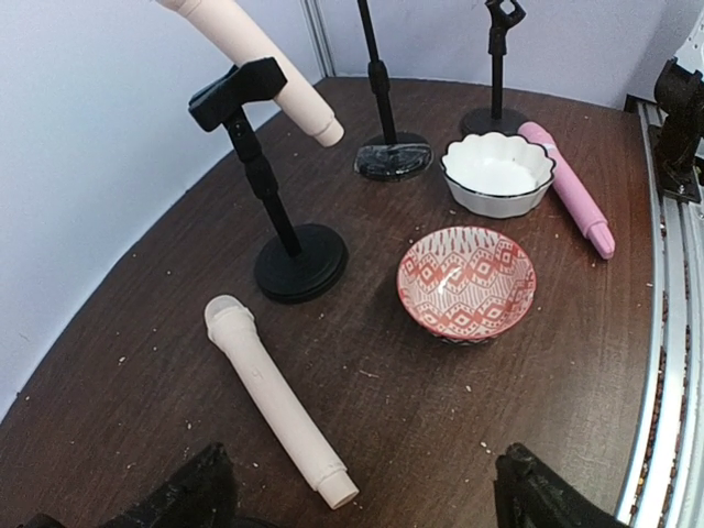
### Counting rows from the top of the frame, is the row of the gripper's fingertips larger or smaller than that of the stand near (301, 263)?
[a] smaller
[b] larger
[b]

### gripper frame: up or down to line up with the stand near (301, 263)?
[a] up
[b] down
[b]

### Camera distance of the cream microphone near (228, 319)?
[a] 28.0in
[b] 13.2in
[b]

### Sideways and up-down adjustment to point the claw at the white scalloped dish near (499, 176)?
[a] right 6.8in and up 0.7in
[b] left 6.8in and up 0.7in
[a]

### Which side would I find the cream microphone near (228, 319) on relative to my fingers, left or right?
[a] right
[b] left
[b]

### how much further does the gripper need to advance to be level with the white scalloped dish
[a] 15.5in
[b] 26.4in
[a]

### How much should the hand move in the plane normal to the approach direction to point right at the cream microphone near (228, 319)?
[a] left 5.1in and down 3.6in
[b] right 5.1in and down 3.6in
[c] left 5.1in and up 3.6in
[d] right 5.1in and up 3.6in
[a]

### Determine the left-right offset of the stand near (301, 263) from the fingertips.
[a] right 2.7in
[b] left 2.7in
[b]

